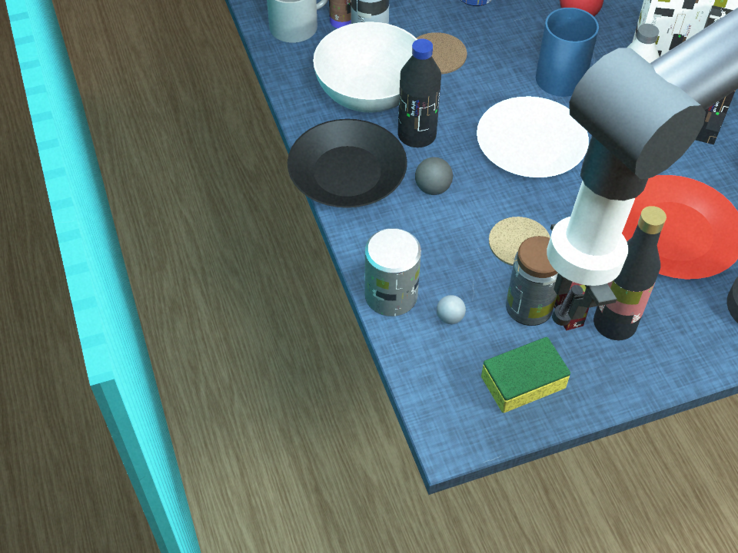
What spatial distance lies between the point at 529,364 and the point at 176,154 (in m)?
1.521

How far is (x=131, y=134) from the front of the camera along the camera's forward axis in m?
2.660

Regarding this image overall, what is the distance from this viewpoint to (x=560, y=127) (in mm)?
1629

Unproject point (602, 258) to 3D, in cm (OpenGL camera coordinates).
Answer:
(20.8, 1.6, -91.9)

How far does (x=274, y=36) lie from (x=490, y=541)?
1.044 meters

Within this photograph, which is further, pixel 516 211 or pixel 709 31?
pixel 516 211

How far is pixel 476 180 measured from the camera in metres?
1.575

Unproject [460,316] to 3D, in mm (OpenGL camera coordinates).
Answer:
(123, -55, -1395)

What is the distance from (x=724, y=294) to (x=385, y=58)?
2.172 feet

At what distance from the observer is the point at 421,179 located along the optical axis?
4.991 feet

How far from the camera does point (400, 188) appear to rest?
156.4 cm

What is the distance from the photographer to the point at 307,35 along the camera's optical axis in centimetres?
175.6

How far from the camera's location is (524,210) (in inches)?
60.63

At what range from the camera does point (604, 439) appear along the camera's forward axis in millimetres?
2152

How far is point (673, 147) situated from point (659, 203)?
29.51 inches

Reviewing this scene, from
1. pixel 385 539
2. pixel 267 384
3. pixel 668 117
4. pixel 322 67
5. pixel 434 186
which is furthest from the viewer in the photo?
pixel 267 384

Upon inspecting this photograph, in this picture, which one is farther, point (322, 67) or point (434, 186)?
point (322, 67)
